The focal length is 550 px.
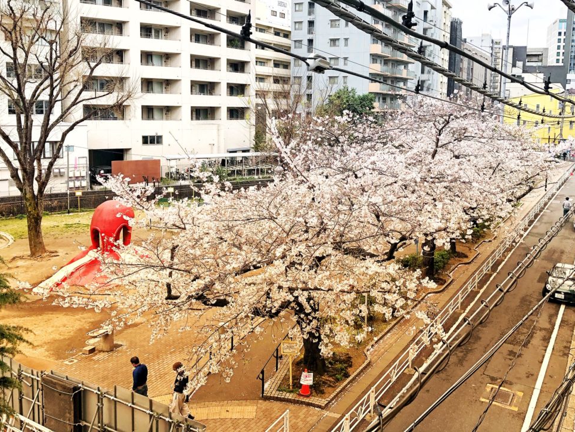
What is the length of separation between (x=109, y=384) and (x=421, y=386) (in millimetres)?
11184

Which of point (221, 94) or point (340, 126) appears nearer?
point (340, 126)

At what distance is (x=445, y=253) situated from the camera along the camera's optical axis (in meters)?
25.5

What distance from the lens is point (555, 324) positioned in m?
18.5

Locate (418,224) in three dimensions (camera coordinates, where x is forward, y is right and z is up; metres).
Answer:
(14.64, 3.49, -0.21)

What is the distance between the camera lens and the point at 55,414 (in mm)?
9919

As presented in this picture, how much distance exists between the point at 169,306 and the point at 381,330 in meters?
7.74

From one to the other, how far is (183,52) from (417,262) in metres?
30.0

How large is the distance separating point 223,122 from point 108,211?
1151 inches

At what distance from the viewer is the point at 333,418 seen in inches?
485

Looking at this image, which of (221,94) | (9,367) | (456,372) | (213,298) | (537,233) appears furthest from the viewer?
(221,94)

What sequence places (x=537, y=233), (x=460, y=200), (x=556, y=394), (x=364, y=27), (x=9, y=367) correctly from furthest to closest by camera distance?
(x=537, y=233)
(x=460, y=200)
(x=9, y=367)
(x=556, y=394)
(x=364, y=27)

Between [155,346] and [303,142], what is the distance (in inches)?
653

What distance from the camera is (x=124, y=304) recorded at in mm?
13023

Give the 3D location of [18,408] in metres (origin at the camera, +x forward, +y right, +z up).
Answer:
(10.55, -5.19, -3.71)

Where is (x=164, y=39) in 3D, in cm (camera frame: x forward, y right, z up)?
(4436, -994, 1426)

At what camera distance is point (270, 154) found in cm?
3380

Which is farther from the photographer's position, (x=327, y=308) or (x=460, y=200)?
(x=460, y=200)

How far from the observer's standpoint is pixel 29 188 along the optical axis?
24.8m

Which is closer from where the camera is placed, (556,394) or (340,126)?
(556,394)

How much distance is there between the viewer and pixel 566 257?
26689 millimetres

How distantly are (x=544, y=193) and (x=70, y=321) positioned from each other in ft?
138

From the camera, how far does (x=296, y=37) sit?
6048cm
